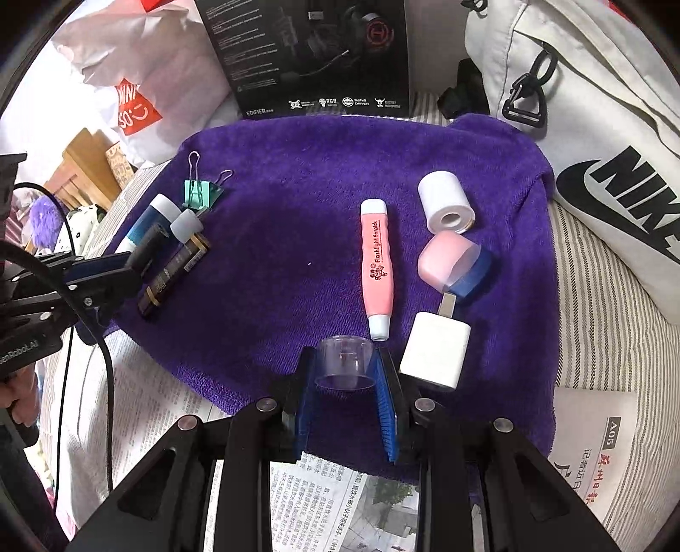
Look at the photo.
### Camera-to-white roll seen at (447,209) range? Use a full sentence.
The distance from the camera to the white roll seen at (447,209) comes out to 13.2 cm.

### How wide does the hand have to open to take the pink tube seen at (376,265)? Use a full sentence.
The real-world width of the pink tube seen at (376,265) is close to 1.6 cm.

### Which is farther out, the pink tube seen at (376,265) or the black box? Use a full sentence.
Given the pink tube seen at (376,265) and the black box, the farther one from the lens is the black box.

